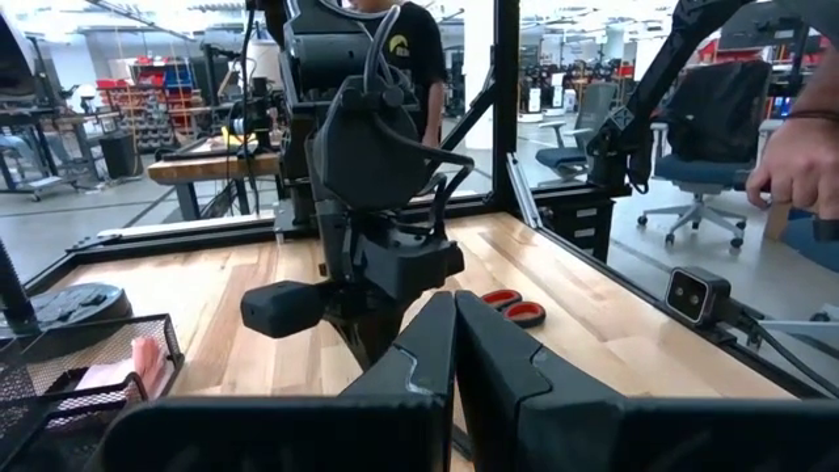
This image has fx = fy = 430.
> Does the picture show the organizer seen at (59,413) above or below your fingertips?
below
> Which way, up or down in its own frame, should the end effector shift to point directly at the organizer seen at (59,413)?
down
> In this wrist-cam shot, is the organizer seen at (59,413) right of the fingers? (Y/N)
N
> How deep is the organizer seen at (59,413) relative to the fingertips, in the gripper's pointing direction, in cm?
14.3 centimeters
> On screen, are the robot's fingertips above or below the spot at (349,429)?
above
